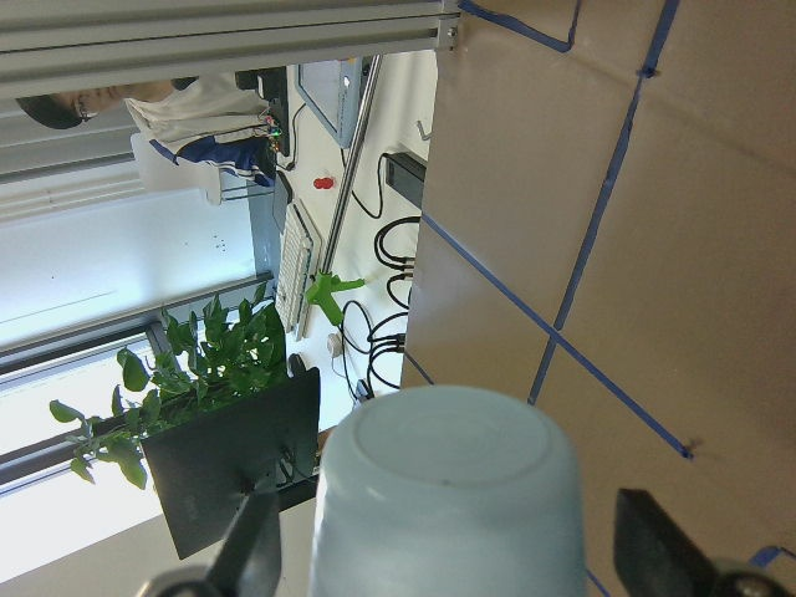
* **depth of the white plastic cup seen at x=449, y=485:** 0.12 meters
